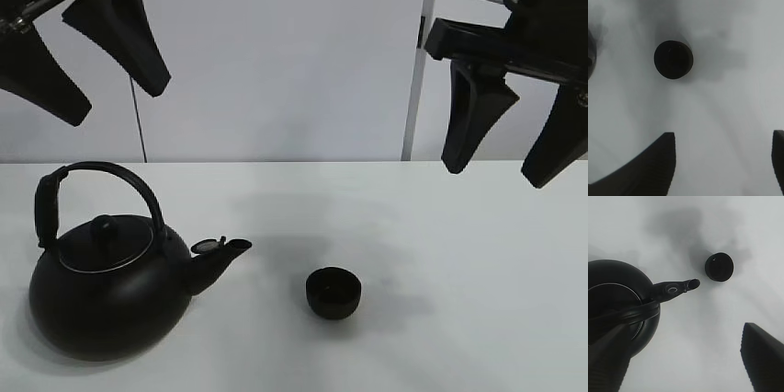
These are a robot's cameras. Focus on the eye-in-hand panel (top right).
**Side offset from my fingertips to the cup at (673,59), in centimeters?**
Approximately 6.1 cm to the left.

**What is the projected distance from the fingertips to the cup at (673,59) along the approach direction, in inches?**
Roughly 8.4 in.

